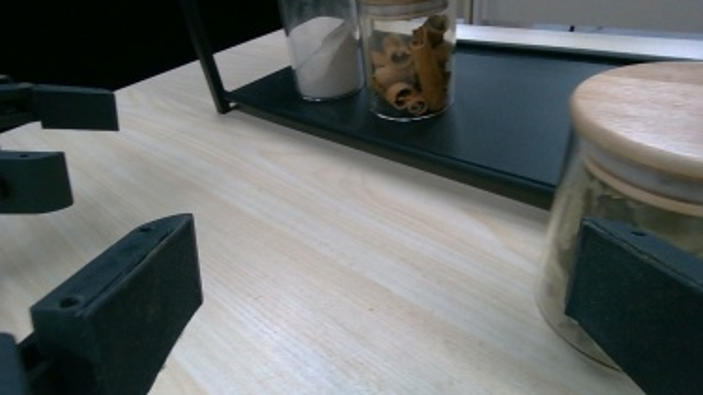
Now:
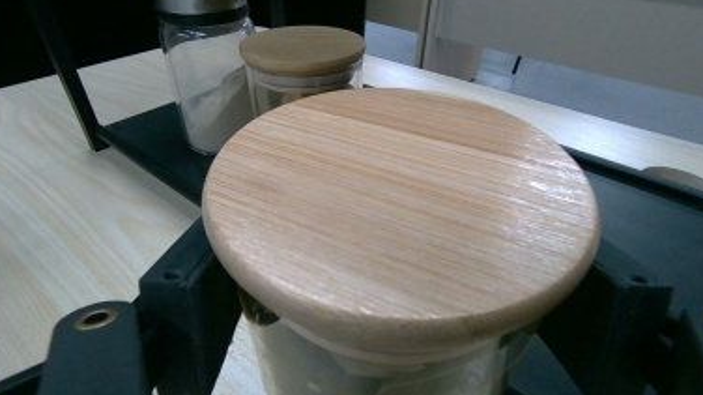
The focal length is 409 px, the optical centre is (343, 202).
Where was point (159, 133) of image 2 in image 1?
[273, 92]
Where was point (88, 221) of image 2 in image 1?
[236, 156]
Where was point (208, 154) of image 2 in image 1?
[323, 99]
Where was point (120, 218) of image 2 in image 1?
[259, 151]
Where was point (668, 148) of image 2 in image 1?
out of view
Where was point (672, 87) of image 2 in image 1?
out of view
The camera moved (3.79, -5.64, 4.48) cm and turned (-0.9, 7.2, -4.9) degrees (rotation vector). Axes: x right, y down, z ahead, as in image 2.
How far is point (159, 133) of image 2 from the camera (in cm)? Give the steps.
Match in image 1: (273, 92)
Lens distortion: small
With the camera's turn undone = (273, 92) rotated by (0.9, -7.2, 4.9) degrees = (229, 74)
Parallax in x = 229 − 159 = 70 px
Pixels from centre = 229 − 343 = -114 px
Depth = (focal length × move right − pixels from centre × move ahead) / parallax = (409 × 3.79 − (-114) × 4.48) / 70 = (1550.11 − (-510.72)) / 70 = 2060.83 / 70 = 29.4 cm
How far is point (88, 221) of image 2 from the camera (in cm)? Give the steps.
Match in image 1: (236, 156)
Lens distortion: small
With the camera's turn undone = (236, 156) rotated by (0.9, -7.2, 4.9) degrees = (184, 136)
Parallax in x = 184 − 88 = 96 px
Pixels from centre = 184 − 343 = -159 px
Depth = (focal length × move right − pixels from centre × move ahead) / parallax = (409 × 3.79 − (-159) × 4.48) / 96 = (1550.11 − (-712.32)) / 96 = 2262.43 / 96 = 23.6 cm
